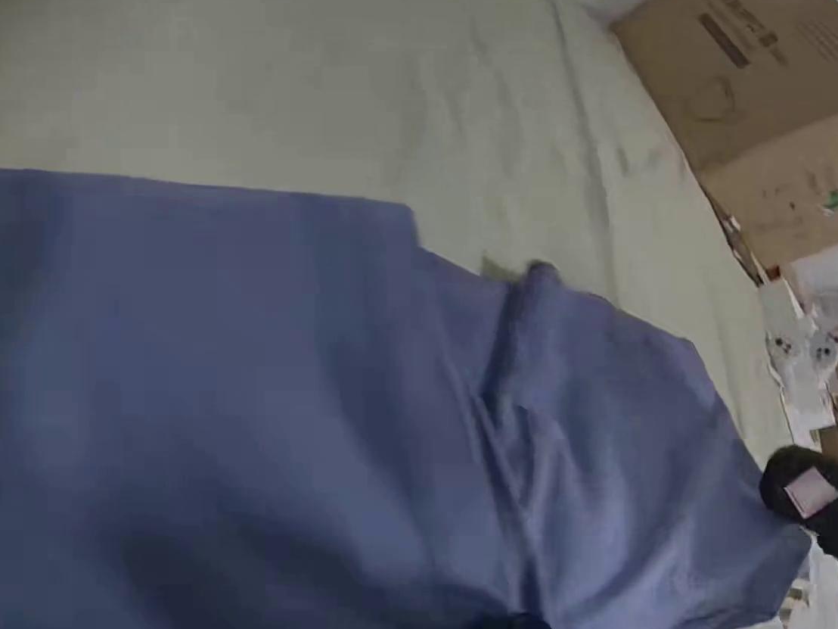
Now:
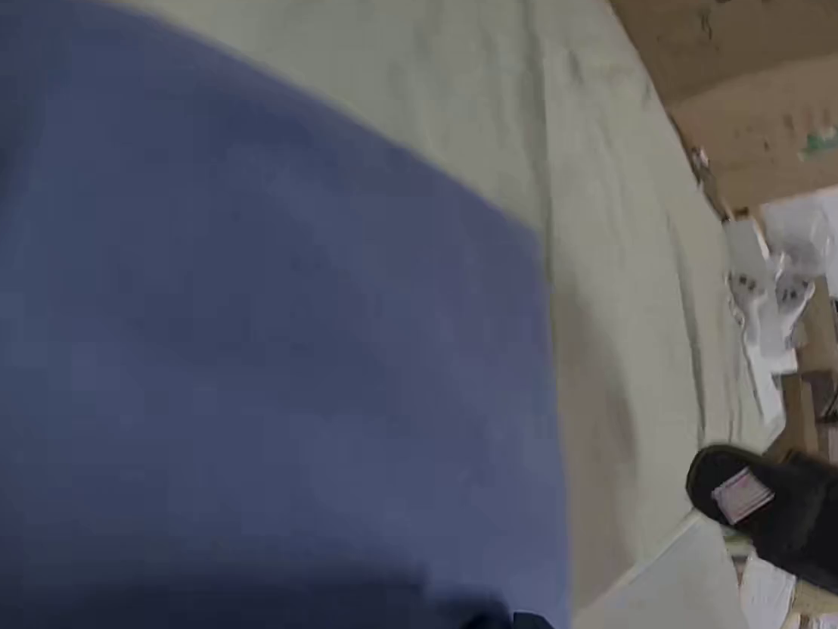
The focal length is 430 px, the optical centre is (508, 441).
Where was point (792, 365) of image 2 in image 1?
[829, 419]
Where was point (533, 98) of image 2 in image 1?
[595, 199]
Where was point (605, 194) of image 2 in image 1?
[658, 280]
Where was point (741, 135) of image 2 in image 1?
[768, 198]
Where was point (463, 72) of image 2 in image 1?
[542, 182]
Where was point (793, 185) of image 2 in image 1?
[820, 239]
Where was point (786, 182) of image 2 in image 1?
[813, 237]
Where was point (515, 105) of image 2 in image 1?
[583, 209]
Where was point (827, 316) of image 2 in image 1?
out of view
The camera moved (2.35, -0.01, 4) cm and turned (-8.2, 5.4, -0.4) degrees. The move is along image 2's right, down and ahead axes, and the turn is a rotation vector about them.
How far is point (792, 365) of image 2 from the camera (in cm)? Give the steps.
In image 1: (829, 419)
Lens distortion: too large to triangulate
Estimated depth: about 76.4 cm
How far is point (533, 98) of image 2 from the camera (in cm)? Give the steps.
In image 1: (595, 199)
Lens distortion: too large to triangulate
Estimated depth: about 20.8 cm
